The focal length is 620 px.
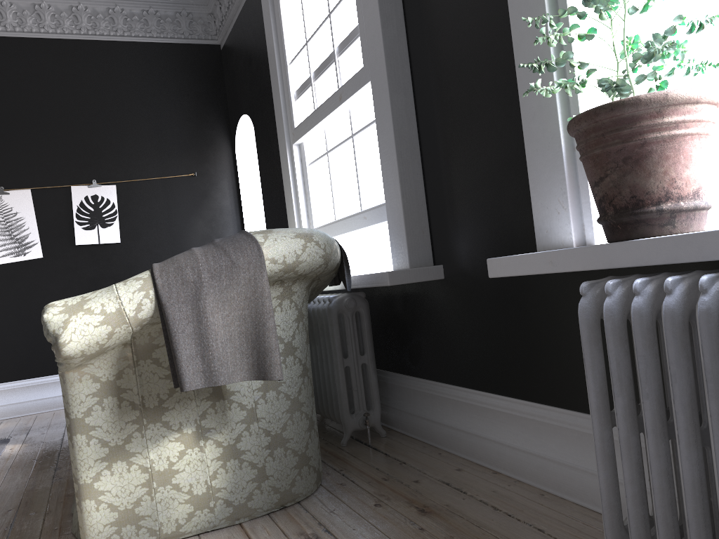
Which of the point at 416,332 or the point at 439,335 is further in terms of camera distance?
the point at 416,332

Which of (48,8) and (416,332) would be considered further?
(48,8)

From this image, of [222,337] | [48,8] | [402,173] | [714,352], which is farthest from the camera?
[48,8]

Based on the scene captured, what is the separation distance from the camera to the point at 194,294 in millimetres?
2155

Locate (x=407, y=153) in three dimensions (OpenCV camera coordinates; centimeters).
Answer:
(23, -62, 301)

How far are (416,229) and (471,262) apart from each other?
0.38 metres

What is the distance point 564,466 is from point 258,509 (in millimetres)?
1186

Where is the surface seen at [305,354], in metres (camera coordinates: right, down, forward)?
(-0.24, 0.32, 2.74)

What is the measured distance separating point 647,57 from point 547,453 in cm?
150

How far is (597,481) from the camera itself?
214 centimetres

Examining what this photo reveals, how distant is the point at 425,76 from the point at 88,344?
6.21 ft

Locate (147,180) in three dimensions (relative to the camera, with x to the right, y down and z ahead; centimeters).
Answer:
(-213, -102, 626)

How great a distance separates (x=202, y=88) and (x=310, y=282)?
4.48 meters

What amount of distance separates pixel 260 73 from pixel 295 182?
144 cm

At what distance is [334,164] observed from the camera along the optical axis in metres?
3.99

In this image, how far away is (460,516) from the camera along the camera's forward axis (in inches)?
88.4

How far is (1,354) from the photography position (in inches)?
224

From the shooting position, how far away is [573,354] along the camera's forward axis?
222cm

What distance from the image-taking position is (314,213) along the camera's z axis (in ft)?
14.5

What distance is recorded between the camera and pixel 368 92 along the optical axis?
3422 millimetres

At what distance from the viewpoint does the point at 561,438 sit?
2.30 m

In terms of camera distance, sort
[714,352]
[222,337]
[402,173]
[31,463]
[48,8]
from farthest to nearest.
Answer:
[48,8] → [31,463] → [402,173] → [222,337] → [714,352]
